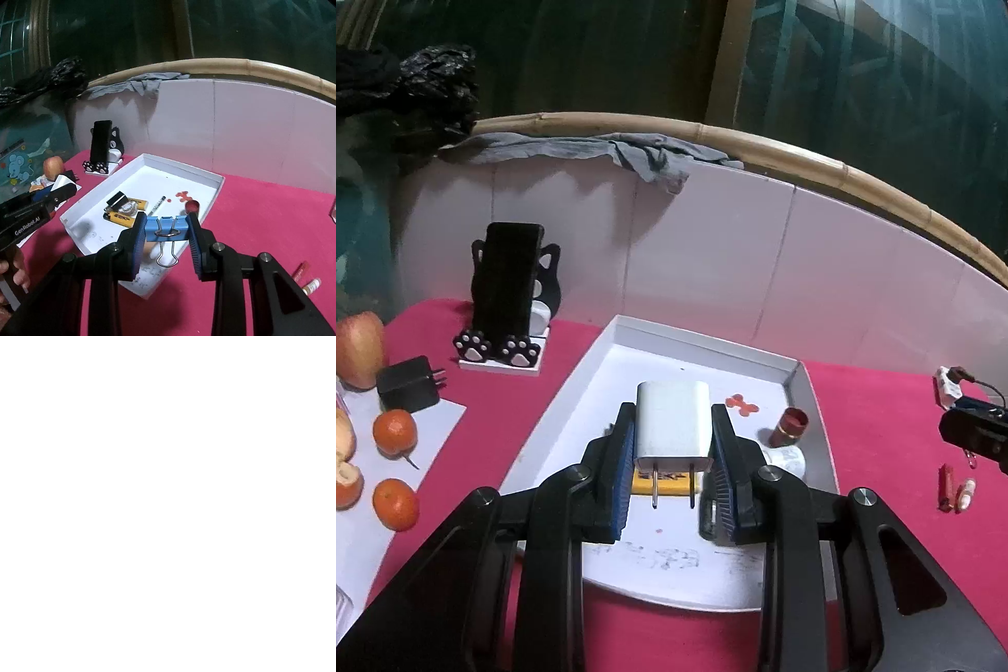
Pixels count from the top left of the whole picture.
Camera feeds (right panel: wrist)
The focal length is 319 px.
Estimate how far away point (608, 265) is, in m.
0.400
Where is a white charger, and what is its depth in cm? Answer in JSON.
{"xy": [673, 429], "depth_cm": 9.8}
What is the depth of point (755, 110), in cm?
45.4
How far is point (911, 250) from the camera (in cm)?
38.2
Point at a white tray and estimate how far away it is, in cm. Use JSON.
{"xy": [591, 356], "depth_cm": 33.3}
